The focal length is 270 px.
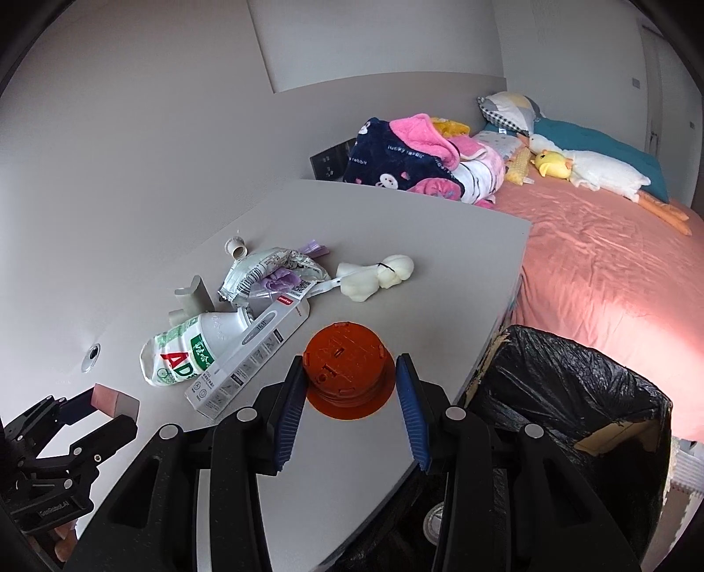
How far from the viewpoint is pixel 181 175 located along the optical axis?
37.3 centimetres

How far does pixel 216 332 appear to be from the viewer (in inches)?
9.05

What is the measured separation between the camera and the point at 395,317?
246 millimetres

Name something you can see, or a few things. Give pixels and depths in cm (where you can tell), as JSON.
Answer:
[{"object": "bed", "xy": [616, 255]}, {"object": "black-lined trash bin", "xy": [572, 396], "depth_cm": 26.9}, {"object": "orange plastic pot", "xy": [348, 365], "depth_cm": 10.9}]

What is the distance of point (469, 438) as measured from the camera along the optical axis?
0.212ft

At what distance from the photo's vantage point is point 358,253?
1.064 feet

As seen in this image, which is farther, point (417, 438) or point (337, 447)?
point (337, 447)

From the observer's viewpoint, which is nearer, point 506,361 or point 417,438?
point 417,438

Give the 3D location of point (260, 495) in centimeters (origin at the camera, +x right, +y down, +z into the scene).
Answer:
(-6.8, 14.8, 15.1)

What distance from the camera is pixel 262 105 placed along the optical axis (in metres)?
0.426

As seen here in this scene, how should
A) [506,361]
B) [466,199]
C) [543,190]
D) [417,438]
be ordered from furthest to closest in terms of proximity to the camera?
[543,190] → [466,199] → [506,361] → [417,438]

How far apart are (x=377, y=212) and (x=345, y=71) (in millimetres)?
485

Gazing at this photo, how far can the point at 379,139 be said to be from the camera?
21.30 inches

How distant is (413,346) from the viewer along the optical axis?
0.221 metres

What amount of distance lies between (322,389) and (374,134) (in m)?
0.605

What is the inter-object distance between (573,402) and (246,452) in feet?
1.395

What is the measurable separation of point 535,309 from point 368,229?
0.602 metres

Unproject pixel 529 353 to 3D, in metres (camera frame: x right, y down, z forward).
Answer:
(0.235, 0.077, 0.298)
